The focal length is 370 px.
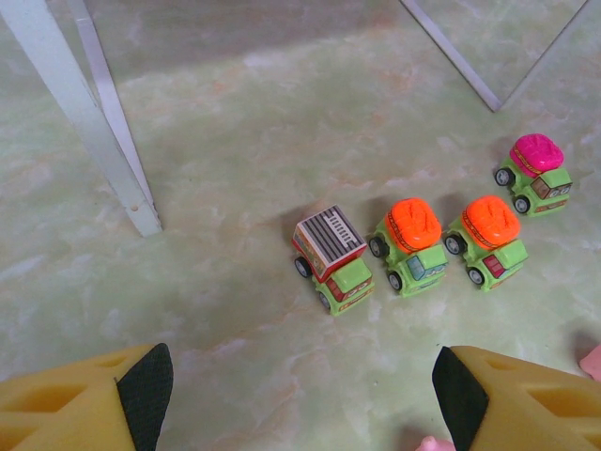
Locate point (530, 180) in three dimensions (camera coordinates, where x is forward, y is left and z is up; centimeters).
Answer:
(24.7, -15.5, 3.0)

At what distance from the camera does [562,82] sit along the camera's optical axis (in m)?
0.329

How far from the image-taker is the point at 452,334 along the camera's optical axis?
0.697 ft

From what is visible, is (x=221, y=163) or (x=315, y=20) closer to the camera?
(x=221, y=163)

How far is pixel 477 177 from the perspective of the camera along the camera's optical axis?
267 millimetres

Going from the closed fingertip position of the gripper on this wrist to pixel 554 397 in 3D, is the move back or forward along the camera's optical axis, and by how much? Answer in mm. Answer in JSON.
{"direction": "back", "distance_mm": 25}

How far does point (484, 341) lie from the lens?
21.3cm

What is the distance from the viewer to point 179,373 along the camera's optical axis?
0.612ft

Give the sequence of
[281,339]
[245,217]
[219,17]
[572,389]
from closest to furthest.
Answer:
1. [572,389]
2. [281,339]
3. [245,217]
4. [219,17]

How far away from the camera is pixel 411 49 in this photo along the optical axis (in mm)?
324

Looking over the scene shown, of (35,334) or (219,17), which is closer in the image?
(35,334)

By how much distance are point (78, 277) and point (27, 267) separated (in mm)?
28

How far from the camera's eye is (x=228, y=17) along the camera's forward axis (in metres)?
0.314

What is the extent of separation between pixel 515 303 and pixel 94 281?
9.75 inches

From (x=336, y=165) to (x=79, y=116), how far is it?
16.3 centimetres

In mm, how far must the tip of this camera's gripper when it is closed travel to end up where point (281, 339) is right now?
110

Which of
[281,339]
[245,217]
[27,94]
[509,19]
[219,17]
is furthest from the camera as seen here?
[509,19]

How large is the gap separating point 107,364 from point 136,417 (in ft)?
0.042

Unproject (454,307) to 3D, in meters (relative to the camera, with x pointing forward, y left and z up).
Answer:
(0.220, -0.092, -0.049)

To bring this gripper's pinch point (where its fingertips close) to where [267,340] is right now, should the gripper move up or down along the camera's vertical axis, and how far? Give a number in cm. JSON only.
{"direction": "down", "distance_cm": 3.2}

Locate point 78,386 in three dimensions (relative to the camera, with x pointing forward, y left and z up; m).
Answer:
(0.070, 0.043, -0.031)

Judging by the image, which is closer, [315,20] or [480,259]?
[480,259]

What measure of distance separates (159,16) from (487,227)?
11.82 inches

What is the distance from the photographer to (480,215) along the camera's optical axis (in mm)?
210

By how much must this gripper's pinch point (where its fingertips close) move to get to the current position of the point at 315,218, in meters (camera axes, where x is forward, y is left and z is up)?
(0.099, -0.007, 0.033)

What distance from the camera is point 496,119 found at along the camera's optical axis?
297 mm

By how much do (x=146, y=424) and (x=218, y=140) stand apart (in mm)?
203
